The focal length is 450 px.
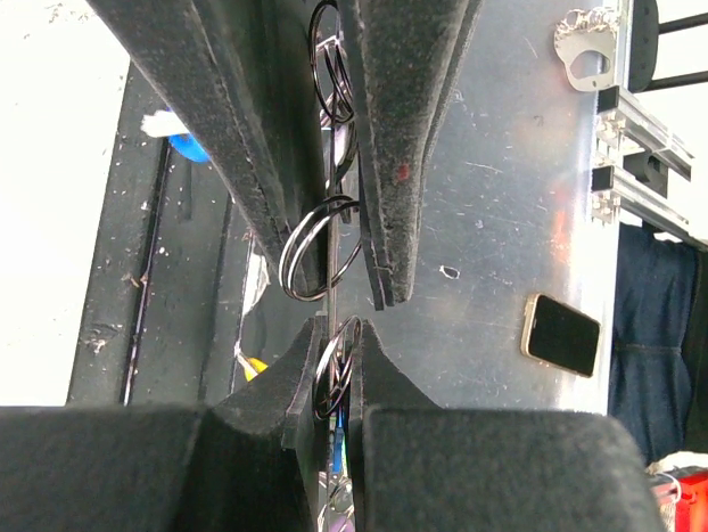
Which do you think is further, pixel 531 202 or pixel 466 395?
pixel 531 202

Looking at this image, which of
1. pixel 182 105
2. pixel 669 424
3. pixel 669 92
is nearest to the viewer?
pixel 182 105

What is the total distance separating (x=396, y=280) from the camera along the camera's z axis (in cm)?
8.8

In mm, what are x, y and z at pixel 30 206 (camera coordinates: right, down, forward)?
(-173, -32, 239)

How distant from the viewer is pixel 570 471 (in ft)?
0.098

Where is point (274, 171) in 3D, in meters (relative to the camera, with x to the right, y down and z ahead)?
(-0.012, -0.015, 0.071)

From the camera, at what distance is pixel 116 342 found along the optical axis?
0.265 m

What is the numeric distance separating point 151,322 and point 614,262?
59.8 centimetres

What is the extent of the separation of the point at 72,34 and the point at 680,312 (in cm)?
93.7

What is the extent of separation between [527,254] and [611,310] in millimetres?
209

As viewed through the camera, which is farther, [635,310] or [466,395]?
[635,310]

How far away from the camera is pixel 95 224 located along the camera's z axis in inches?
10.10

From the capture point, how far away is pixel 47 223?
0.244m

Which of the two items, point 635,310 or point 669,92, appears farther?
point 669,92

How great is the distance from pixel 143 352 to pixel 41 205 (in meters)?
0.099

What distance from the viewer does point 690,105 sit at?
106.3 cm

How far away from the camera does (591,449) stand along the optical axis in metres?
0.031

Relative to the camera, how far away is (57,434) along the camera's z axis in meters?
0.032

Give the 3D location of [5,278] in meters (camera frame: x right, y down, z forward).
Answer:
(-0.181, 0.007, 0.232)

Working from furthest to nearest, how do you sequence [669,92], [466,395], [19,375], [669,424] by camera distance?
1. [669,92]
2. [669,424]
3. [466,395]
4. [19,375]

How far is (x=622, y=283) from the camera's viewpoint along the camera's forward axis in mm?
812

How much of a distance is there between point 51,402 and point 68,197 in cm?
11.3

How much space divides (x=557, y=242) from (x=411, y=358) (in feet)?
0.864
